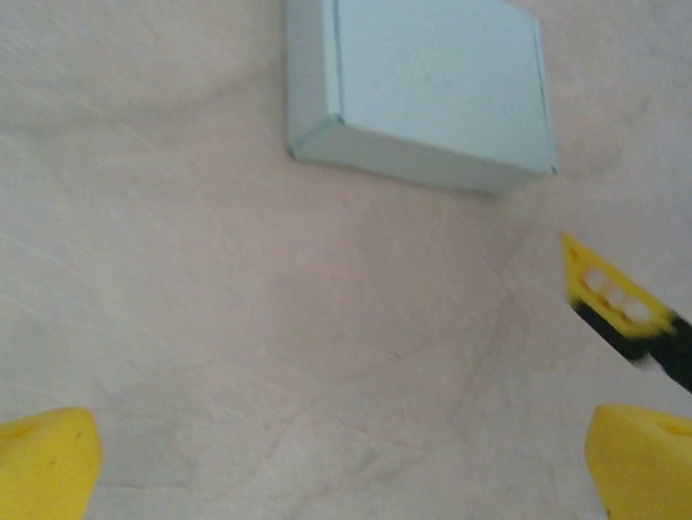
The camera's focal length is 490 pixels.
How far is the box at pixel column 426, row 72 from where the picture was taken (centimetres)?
23.0
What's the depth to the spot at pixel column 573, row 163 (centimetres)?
36.6
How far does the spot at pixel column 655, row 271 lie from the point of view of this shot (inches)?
16.1
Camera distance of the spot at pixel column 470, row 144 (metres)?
0.240
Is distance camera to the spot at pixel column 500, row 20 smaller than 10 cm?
No
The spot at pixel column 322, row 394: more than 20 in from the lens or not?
No
